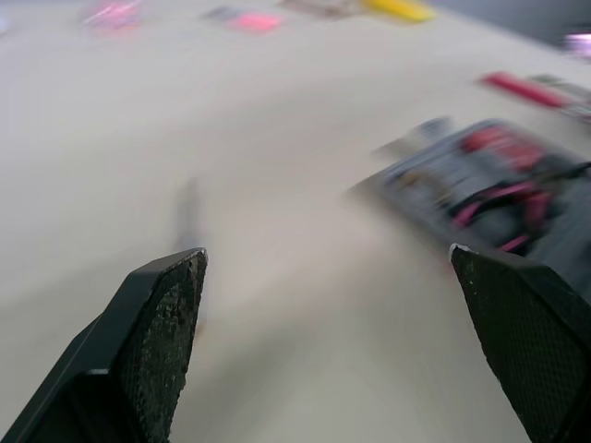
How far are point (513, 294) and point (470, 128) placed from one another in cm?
33.3

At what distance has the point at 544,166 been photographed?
33.2cm

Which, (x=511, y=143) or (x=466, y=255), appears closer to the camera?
(x=466, y=255)

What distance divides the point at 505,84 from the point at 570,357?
0.540 metres

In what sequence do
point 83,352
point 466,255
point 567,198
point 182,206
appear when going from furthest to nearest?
point 567,198, point 182,206, point 466,255, point 83,352

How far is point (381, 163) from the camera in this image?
300mm

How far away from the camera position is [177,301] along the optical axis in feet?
0.260

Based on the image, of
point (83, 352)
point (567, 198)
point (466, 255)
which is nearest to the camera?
point (83, 352)

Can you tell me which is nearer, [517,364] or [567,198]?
[517,364]

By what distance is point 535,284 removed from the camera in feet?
0.232

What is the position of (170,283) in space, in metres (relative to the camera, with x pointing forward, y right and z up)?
(0.075, -0.027, -0.012)

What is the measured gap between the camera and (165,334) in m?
0.071

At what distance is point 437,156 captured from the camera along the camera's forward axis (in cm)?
31.3

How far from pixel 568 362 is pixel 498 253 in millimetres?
33

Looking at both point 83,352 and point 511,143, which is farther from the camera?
point 511,143

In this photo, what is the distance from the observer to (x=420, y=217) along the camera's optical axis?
0.827 ft

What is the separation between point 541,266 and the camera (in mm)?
76

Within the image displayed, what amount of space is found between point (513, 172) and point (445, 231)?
12.6 cm

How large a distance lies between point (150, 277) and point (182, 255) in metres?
0.020

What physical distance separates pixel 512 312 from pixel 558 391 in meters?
0.016

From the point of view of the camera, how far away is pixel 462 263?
0.101 metres

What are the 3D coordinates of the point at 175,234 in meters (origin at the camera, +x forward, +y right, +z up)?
(0.212, -0.073, -0.005)

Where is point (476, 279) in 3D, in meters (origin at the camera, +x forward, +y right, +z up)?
(0.093, 0.044, -0.013)
